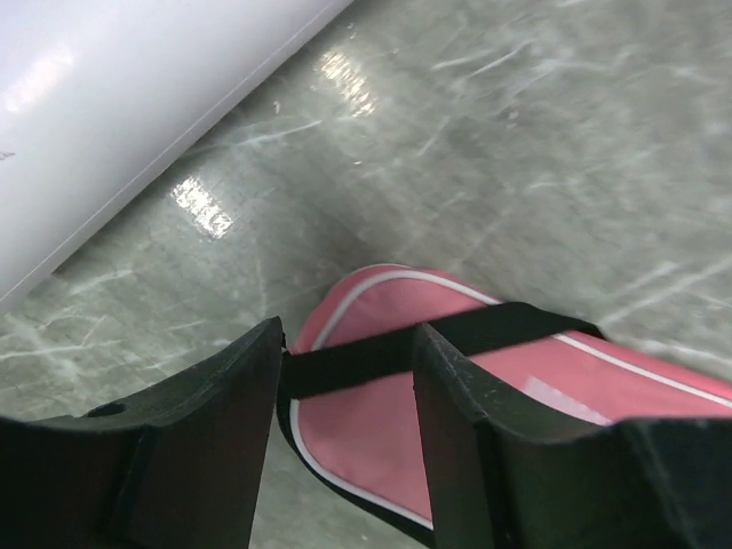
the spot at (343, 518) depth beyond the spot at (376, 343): 6.4 cm
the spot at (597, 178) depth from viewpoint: 19.9 cm
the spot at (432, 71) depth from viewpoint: 17.7 cm
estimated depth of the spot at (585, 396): 19.7 cm
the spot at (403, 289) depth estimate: 17.6 cm
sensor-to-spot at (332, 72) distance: 17.2 cm
